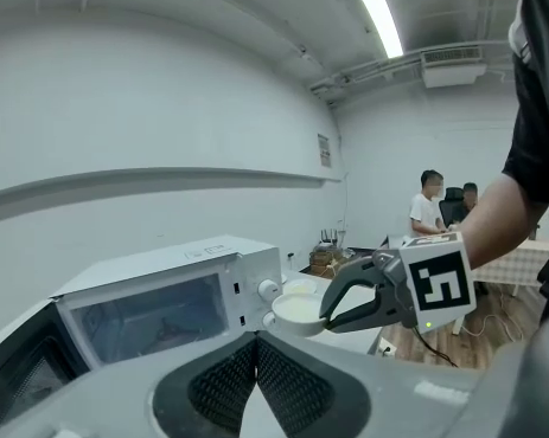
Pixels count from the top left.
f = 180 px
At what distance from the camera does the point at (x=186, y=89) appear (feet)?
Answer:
4.2 ft
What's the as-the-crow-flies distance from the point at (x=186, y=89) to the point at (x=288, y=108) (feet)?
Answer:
4.8 ft
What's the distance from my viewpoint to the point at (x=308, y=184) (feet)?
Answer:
9.3 ft
